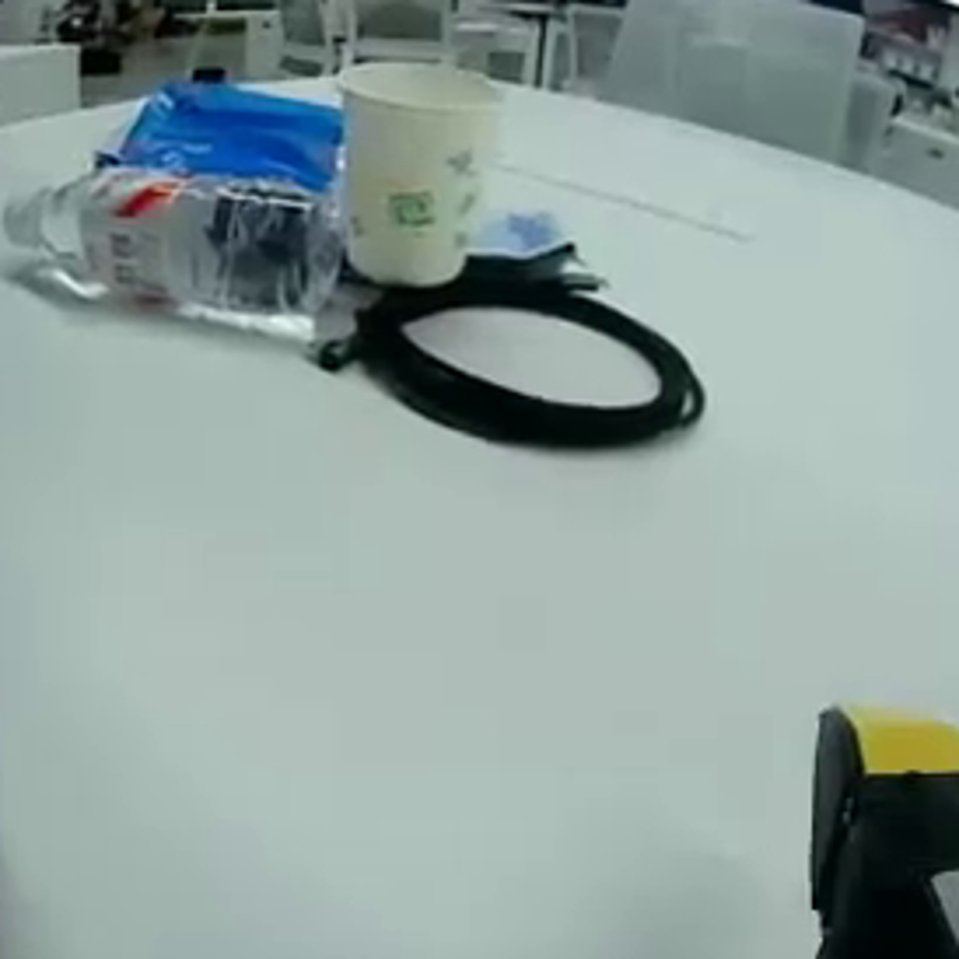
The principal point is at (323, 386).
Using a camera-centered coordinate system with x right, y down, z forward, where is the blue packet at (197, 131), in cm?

(-9.9, -14.3, 37.9)

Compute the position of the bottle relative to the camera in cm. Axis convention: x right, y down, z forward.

(-6.8, -6.1, 30.0)

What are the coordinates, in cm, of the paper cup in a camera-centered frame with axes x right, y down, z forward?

(1.3, -10.6, 27.0)

